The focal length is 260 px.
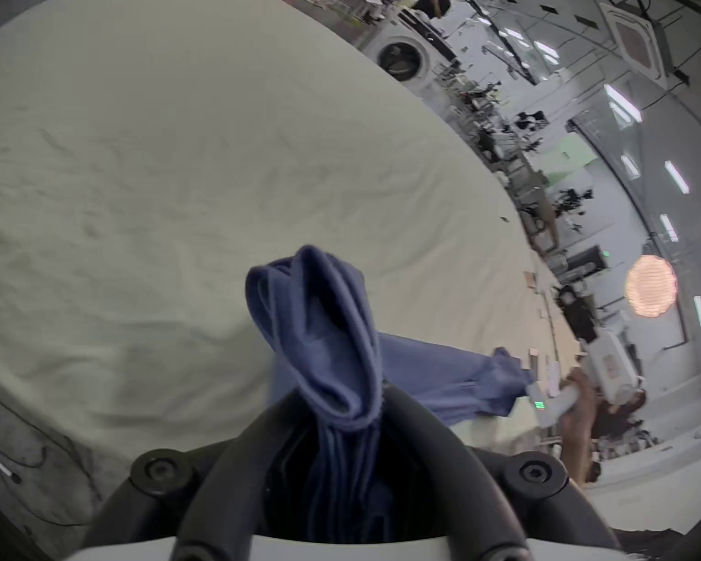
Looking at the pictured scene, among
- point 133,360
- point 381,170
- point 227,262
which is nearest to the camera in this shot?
point 133,360

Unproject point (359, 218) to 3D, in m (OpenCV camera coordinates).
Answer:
(0.013, -0.088, 0.360)

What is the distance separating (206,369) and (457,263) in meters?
0.480

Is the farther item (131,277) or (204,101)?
(204,101)

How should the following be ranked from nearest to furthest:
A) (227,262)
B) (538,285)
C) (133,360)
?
1. (133,360)
2. (227,262)
3. (538,285)

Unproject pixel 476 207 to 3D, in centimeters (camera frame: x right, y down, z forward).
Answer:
(39.3, -22.2, 72.2)

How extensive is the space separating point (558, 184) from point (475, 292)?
553.1cm

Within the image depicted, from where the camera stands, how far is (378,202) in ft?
1.315

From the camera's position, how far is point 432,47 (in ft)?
4.378

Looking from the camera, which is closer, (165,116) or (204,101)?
(165,116)

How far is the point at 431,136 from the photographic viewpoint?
713 millimetres

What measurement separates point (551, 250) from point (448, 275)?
289.6cm

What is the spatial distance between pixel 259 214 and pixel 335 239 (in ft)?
0.328

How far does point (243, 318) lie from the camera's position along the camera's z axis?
21.8cm

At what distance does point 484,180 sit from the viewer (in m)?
0.965

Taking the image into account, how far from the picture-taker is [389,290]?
1.157ft

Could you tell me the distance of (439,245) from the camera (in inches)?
18.89

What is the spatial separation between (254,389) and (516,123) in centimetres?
570.8

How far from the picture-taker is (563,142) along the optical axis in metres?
3.890

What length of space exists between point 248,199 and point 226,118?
0.433 ft

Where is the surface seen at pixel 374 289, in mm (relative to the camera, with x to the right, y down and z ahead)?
(32, 12, 334)

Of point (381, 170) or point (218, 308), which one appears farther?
point (381, 170)

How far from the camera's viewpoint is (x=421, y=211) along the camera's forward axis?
47.8 cm
